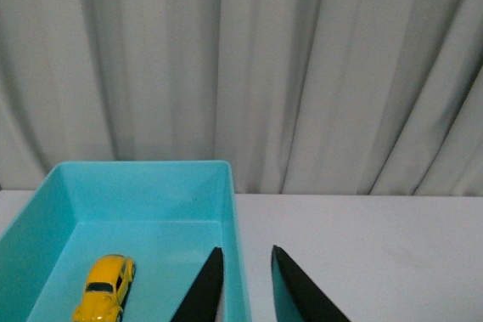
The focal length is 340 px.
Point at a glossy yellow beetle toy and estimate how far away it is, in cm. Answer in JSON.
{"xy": [105, 294], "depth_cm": 36.2}
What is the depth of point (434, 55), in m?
0.464
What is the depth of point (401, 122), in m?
0.526
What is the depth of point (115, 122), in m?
0.533
